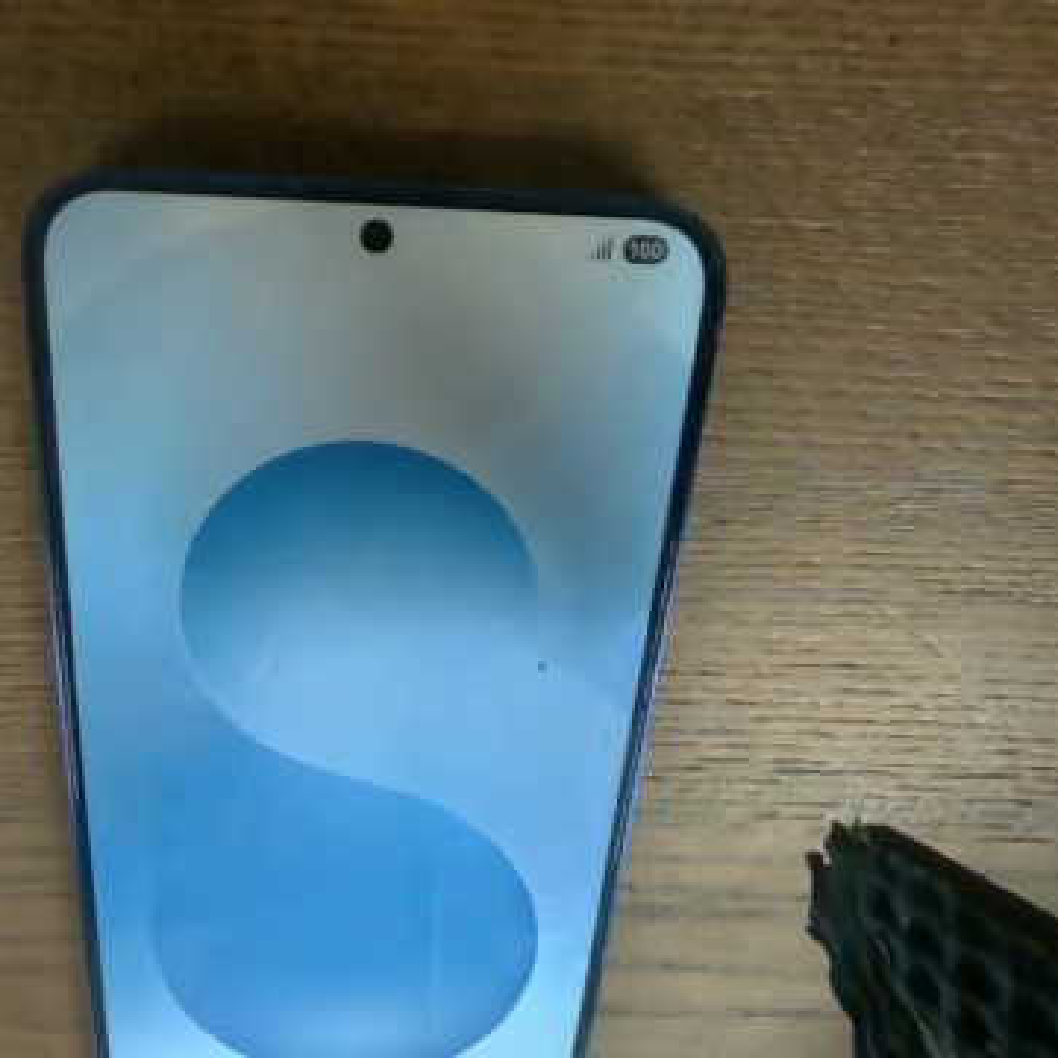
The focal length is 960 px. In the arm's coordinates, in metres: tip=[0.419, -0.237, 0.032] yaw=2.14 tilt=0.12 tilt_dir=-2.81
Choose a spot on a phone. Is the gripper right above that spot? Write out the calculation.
Phone: at (374, 377)
Where the gripper would land: (385, 717)
Gap right in the picture ≈ -0.001 m
Gap up in the picture ≈ 0.045 m
Picture right, in the arm's axes = (cos(yaw), sin(yaw)) = (cos(2.14), sin(2.14)) = (-0.539, 0.842)
Picture up, in the arm's axes = (-sin(yaw), cos(yaw)) = (-0.842, -0.539)
Move = gap right · picture right + gap up · picture up = -0.001 · (-0.539, 0.842) + 0.045 · (-0.842, -0.539) = (-0.037, -0.025) m
Target = tip + move = (0.419, -0.237) + (-0.037, -0.025) = (0.382, -0.262) m
Length of the move = √((-0.037)² + (-0.025)²) = 0.045 m
Lined up (within 0.02 m)? 0.045 ≥ 0.02, so no
